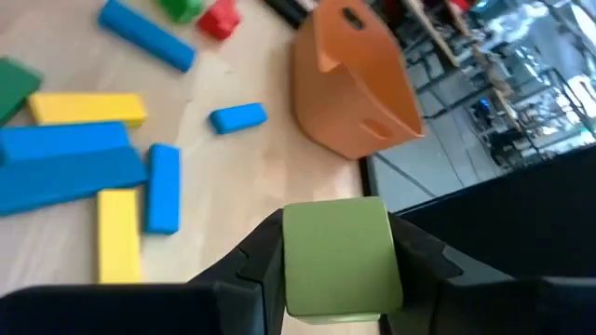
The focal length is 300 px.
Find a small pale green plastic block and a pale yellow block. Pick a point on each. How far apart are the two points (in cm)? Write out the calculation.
Small pale green plastic block: at (340, 260), depth ≈ 7.9 cm
Pale yellow block: at (118, 246), depth ≈ 20.8 cm
Gap in the image plane ≈ 14.0 cm
Depth gap = 20.8 − 7.9 = 12.9 cm
Total distance = √(gap in the image plane² + depth gap²) = √(14.0² + 12.9²) = 19.0 cm
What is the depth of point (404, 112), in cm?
49.1
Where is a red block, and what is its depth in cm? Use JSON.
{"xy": [218, 22], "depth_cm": 37.5}
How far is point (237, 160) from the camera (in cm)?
33.5
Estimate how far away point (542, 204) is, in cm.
113.2
